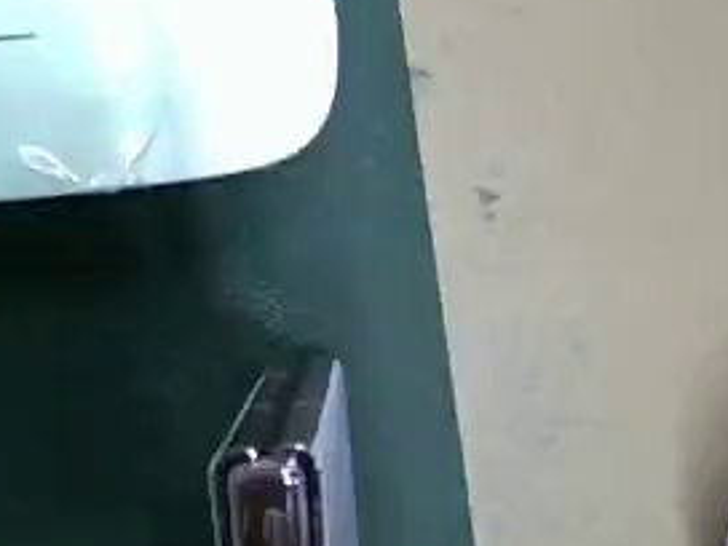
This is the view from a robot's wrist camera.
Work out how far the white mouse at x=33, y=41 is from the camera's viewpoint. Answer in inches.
About 7.3 inches from the camera.
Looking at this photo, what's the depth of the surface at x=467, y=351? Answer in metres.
Estimated at 0.235 metres.
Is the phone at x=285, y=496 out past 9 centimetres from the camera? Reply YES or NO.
YES
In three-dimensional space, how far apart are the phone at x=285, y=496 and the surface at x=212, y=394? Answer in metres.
Close to 0.103 metres.
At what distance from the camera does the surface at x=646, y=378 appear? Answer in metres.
Somewhere near 0.245 metres.
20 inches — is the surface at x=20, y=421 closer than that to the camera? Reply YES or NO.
YES
